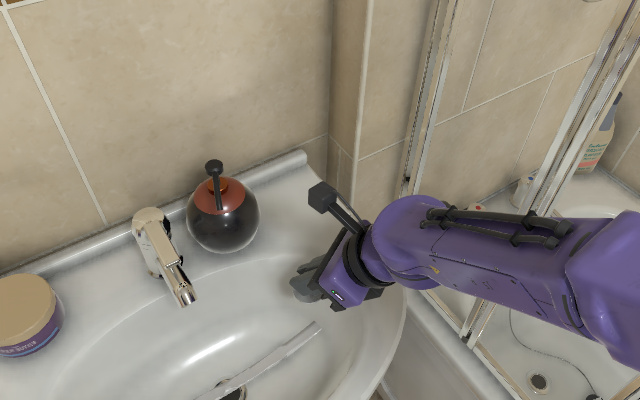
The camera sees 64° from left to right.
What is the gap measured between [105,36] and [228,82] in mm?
178

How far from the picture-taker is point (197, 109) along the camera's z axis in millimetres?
710

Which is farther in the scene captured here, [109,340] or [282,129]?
[282,129]

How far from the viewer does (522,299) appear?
350 mm

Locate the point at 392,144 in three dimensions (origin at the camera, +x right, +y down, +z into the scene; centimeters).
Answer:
(12.5, -9.6, 88.5)

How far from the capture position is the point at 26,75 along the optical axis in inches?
21.77

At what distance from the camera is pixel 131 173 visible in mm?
719

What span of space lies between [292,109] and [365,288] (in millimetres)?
358

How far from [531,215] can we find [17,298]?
61.3 cm

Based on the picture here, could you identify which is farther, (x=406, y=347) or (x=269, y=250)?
(x=406, y=347)

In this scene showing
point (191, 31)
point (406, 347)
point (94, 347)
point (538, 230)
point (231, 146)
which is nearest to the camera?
point (538, 230)

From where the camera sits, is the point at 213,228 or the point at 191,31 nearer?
the point at 191,31

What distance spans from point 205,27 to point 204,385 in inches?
19.61

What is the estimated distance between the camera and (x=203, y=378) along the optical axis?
75.5cm

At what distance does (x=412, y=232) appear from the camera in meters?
0.463

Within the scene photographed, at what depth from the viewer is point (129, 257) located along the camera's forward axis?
751mm

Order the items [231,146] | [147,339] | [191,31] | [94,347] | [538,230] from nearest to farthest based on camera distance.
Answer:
[538,230], [191,31], [94,347], [147,339], [231,146]

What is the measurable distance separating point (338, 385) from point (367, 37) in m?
0.450

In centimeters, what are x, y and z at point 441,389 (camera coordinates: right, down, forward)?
(27.5, 42.9, 116.3)

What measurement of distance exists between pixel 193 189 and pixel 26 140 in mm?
259

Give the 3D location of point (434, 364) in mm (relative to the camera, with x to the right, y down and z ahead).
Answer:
(249, 357, 1115)

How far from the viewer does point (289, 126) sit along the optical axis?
83.5cm

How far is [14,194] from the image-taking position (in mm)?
639
